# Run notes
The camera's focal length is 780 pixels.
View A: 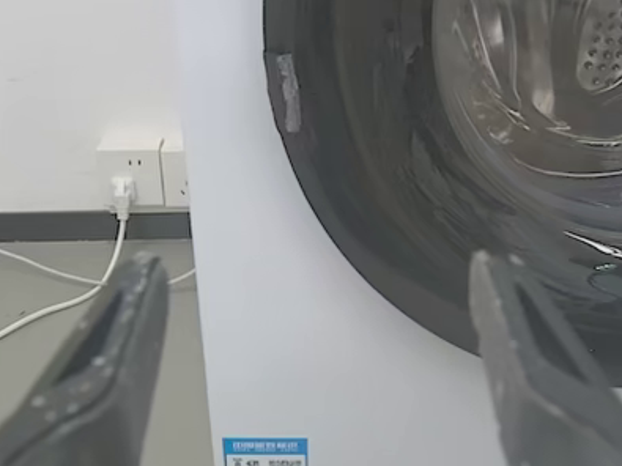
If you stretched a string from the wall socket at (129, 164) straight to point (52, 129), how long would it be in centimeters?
~13 cm

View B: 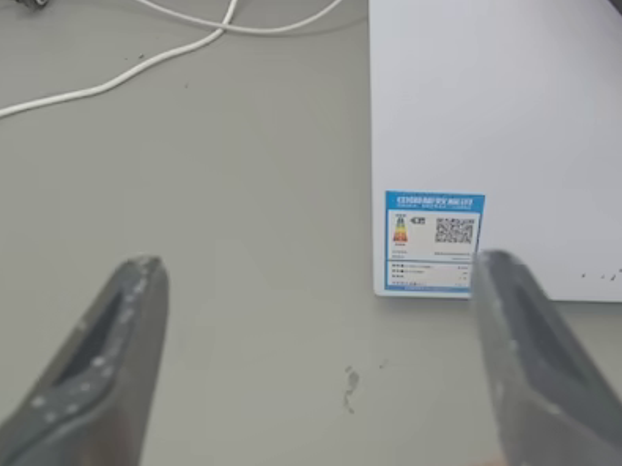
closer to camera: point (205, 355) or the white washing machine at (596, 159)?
The white washing machine at (596, 159) is closer to the camera.

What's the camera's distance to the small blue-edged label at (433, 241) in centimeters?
Roughly 59 cm from the viewpoint.

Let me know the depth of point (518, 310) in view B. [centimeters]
It's roughly 9 cm from the lens.

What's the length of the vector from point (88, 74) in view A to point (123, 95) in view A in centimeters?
The distance is about 6 cm.

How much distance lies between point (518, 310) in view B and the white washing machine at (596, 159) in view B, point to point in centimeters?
Straight line: 45 cm.

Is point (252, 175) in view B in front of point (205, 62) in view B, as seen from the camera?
yes

